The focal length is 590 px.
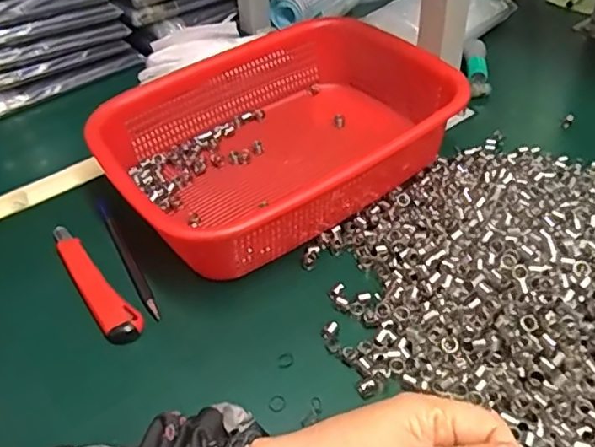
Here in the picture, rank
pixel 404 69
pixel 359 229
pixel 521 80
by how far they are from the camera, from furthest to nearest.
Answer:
pixel 521 80, pixel 404 69, pixel 359 229

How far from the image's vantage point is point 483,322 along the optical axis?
381mm

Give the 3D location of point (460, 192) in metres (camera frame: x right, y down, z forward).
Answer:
(0.128, -0.025, 0.460)

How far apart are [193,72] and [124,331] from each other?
24.9cm

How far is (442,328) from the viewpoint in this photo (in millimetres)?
386

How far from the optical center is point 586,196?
18.31 inches

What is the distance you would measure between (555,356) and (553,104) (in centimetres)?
36.9

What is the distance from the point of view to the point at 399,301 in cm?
40.8

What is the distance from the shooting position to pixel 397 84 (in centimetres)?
54.8

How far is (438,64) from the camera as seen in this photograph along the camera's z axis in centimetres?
50.2

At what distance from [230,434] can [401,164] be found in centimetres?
26.9

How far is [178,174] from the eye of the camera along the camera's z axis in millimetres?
521

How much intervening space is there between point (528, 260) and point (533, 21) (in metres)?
0.493

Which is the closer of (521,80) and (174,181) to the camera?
(174,181)

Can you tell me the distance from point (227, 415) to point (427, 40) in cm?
37.7

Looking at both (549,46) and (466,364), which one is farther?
(549,46)

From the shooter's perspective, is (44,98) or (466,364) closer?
(466,364)

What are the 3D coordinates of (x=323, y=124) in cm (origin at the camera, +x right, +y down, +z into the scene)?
(2.5, -9.5, 55.4)

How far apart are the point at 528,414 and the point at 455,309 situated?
0.074 m

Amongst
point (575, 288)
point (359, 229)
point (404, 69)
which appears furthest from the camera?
point (404, 69)

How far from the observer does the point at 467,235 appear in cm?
42.2

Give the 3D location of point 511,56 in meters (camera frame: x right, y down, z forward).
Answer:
(0.254, -0.200, 0.687)

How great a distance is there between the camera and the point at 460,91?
47.2 cm
